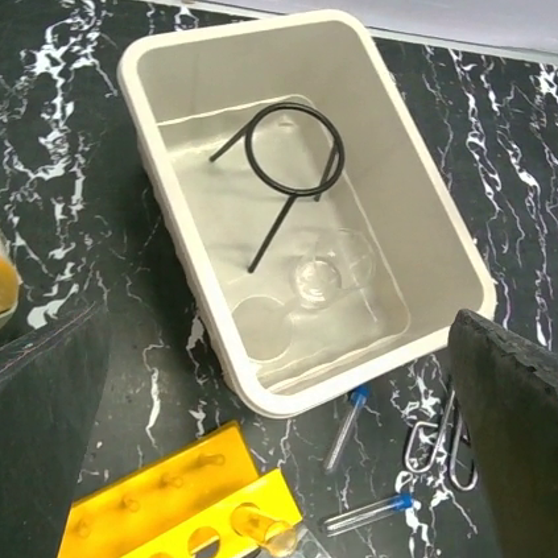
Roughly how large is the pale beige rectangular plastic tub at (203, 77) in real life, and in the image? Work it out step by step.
Real size ≈ 28.4 cm
Opposite edges: (226, 25), (378, 373)
Size in the image = sqrt((378 - 226)^2 + (373 - 25)^2) = 380 px
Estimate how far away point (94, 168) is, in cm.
52.9
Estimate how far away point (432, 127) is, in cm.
66.2
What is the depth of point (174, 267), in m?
0.519
